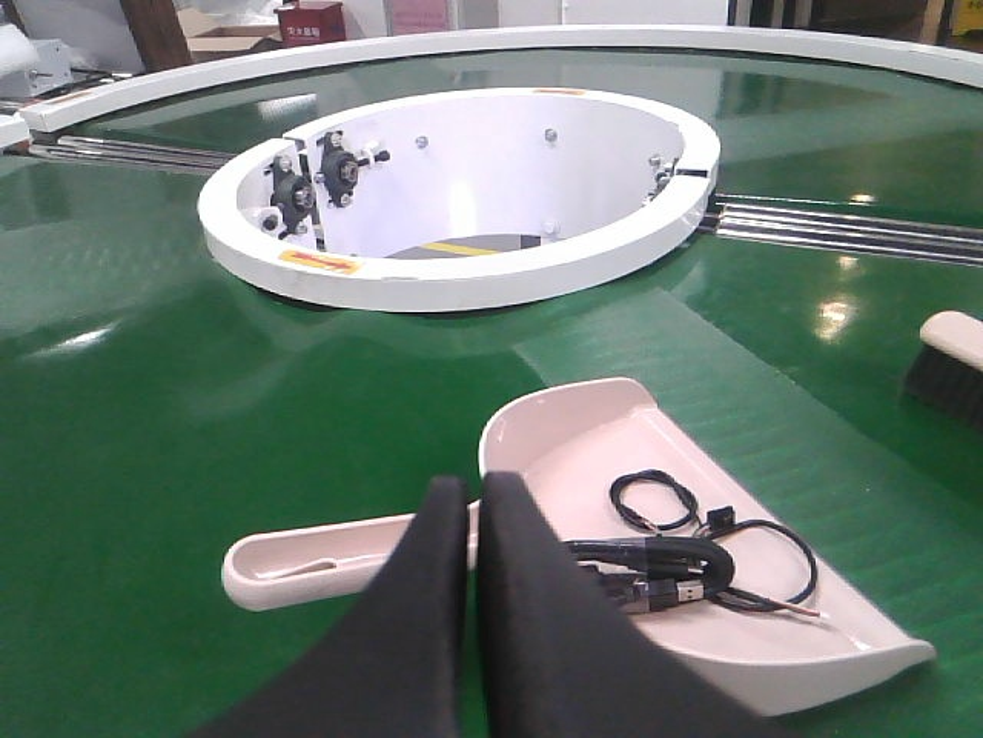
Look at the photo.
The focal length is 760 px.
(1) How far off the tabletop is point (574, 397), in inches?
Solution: 1.4 inches
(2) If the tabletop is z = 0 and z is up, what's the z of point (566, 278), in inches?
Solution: 0.9 inches
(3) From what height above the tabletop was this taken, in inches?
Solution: 12.7 inches
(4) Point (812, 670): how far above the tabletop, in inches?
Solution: 1.3 inches
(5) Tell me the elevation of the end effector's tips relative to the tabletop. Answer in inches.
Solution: 9.3 inches
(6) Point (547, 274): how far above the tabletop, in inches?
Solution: 1.2 inches
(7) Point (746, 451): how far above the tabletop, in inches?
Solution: 0.0 inches
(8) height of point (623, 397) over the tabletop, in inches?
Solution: 0.8 inches
